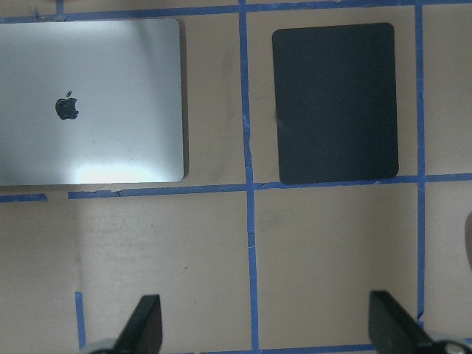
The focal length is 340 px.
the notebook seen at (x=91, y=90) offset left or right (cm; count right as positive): -20.8
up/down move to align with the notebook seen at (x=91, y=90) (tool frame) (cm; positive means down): -13.9
